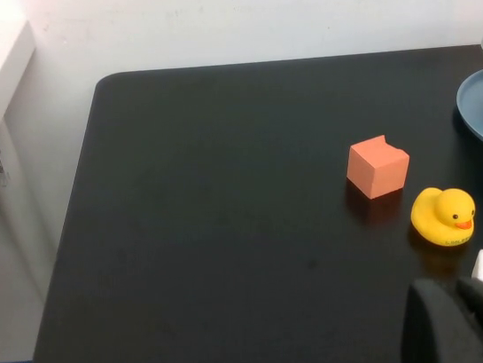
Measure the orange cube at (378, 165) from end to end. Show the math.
Real span ≈ 5.9 cm
Opposite edges: (347, 176), (408, 156)
Apparent span = √((408 - 347)² + (176 - 156)²) = 64 px
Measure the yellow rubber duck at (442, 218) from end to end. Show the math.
Real span ≈ 4.7 cm
Opposite edges: (441, 245), (444, 190)
Apparent span = √((444 - 441)² + (245 - 190)²) = 55 px
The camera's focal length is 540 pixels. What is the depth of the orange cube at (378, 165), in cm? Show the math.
Distance from the camera = focal length × real span / apparent span = 540 × 5.9 / 64 = 49.8 cm
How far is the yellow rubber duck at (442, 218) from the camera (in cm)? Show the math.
Distance from the camera = focal length × real span / apparent span = 540 × 4.7 / 55 = 46.1 cm
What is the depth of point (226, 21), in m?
0.67
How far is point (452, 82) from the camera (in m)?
0.65
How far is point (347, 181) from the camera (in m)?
0.52
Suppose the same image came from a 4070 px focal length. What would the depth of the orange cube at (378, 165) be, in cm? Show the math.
Distance from the camera = focal length × real span / apparent span = 4070 × 5.9 / 64 = 375.2 cm
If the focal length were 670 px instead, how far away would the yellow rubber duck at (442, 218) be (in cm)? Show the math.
Distance from the camera = focal length × real span / apparent span = 670 × 4.7 / 55 = 57.3 cm
